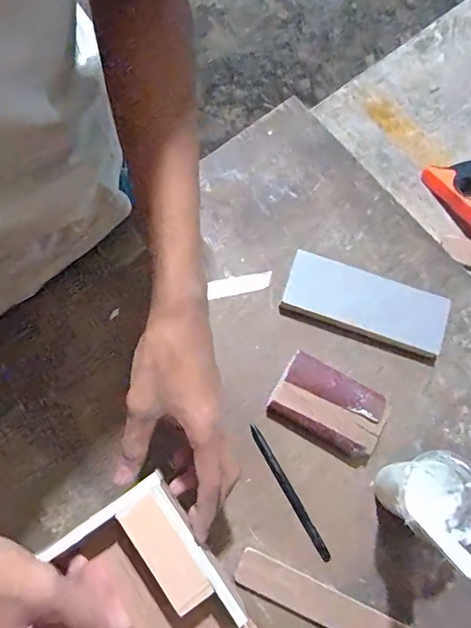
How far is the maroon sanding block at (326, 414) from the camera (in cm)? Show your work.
Opposite edges: (279, 379), (379, 437)
Physical span parallel to the image plane: about 11.4 cm
Span in pixels = sqrt((379 - 279)^2 + (437 - 379)^2) = 116 px
Focal length: about 490 px
Distance from the camera = focal length * physical span / span in pixels = 490 * 11.4 / 116 = 48.2 cm
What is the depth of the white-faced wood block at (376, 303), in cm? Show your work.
Opposite edges: (287, 279), (446, 332)
Physical span parallel to the image plane: about 17.5 cm
Span in pixels = sqrt((446 - 287)^2 + (332 - 279)^2) = 168 px
Distance from the camera = focal length * physical span / span in pixels = 490 * 17.5 / 168 = 51.0 cm
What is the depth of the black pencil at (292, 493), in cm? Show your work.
Opposite edges: (250, 423), (328, 561)
Physical span parallel to the image plane: about 15.2 cm
Span in pixels = sqrt((328 - 250)^2 + (561 - 423)^2) = 159 px
Distance from the camera = focal length * physical span / span in pixels = 490 * 15.2 / 159 = 46.8 cm
